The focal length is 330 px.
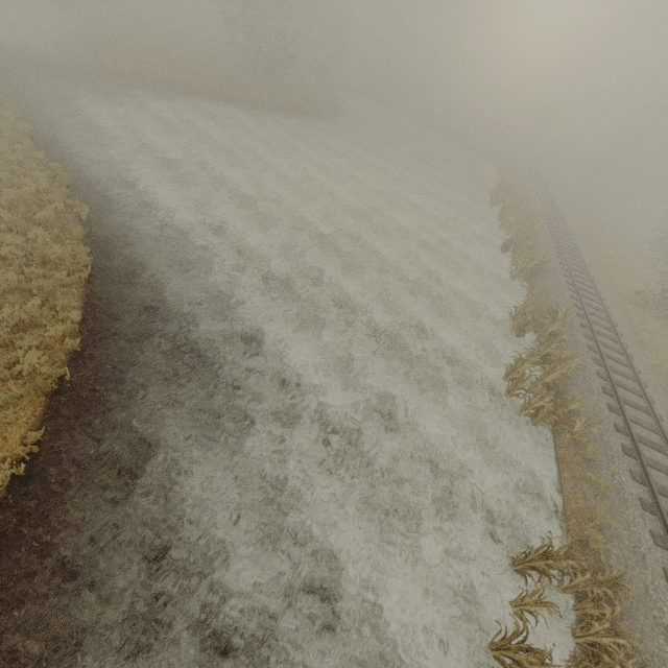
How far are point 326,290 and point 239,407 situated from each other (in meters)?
6.96

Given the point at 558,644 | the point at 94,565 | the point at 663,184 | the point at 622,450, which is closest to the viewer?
the point at 94,565

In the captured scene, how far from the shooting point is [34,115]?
58.9ft

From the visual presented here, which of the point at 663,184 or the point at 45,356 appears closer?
the point at 45,356

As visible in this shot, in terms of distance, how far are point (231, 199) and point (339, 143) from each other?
61.7 ft

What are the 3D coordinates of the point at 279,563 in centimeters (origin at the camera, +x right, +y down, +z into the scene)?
(-117, 490, 715)

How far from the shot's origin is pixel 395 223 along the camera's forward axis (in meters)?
22.3

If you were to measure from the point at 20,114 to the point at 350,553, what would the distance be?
24558 mm

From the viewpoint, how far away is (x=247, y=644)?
6.13m

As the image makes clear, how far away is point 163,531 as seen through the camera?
6906 millimetres

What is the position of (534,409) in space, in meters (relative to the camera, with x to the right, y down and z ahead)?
(7.28, 2.74, 12.11)

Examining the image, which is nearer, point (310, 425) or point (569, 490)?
point (310, 425)

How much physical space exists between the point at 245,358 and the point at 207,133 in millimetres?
20992

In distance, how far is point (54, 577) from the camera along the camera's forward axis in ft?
19.5

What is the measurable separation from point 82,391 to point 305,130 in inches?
1224

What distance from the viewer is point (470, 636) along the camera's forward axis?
727 cm

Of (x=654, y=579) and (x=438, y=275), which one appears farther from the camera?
(x=438, y=275)

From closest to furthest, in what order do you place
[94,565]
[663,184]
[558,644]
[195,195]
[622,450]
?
[94,565]
[558,644]
[622,450]
[195,195]
[663,184]

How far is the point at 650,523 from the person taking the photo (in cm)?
961

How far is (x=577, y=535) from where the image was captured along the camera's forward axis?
931 centimetres

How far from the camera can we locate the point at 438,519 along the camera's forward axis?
8883mm
